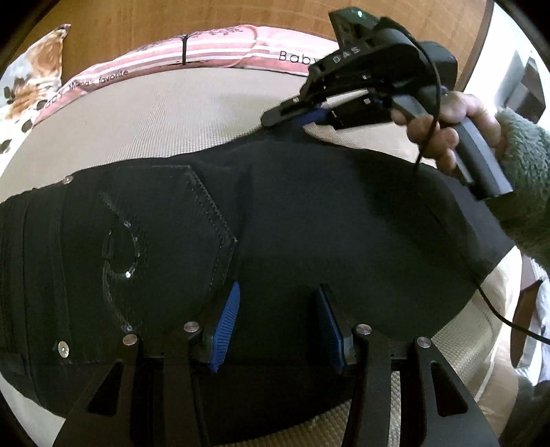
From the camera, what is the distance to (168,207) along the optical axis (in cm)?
12.2

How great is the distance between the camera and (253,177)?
0.513ft

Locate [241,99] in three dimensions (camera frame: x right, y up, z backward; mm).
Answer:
(-49, 191, -259)

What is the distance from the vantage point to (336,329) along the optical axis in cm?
7.8

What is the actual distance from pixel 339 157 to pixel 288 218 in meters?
0.093

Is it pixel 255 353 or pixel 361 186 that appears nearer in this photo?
pixel 255 353

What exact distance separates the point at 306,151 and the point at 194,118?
14.5cm

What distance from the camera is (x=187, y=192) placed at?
12.8 centimetres

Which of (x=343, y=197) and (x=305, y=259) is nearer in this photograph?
(x=305, y=259)

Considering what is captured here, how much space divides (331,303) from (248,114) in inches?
9.39

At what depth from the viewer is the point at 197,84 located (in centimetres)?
27.3

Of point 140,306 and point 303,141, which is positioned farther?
point 303,141

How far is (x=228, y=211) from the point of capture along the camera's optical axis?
0.137 metres

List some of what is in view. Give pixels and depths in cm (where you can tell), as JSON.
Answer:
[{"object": "stitched back pocket", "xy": [161, 234], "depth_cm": 11.8}, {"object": "pink striped blanket", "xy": [213, 51]}, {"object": "floral pillow", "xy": [31, 75]}, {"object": "wooden headboard", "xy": [206, 17]}, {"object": "beige bed cover", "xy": [171, 113], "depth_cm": 21.6}]

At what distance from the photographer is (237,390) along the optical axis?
8.7cm

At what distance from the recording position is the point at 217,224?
5.15 inches

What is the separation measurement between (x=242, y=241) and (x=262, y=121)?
0.345 feet

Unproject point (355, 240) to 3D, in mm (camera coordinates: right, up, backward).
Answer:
(61, -6, -154)
